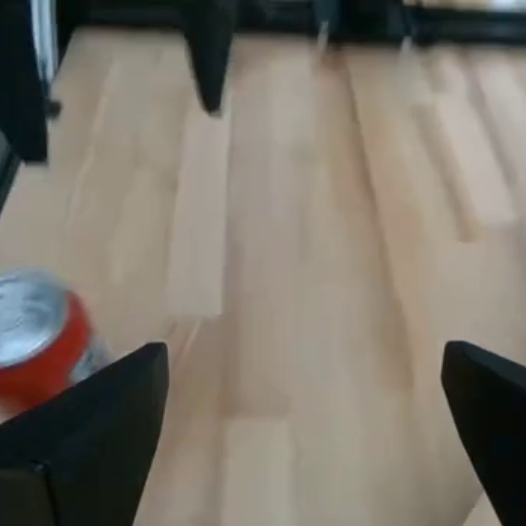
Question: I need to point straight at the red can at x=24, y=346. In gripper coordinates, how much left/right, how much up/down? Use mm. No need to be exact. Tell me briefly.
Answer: Go 119 millimetres left and 52 millimetres down.

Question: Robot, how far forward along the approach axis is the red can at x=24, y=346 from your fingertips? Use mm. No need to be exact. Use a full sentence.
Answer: The gripper's remaining advance to be level with the red can at x=24, y=346 is 100 millimetres.

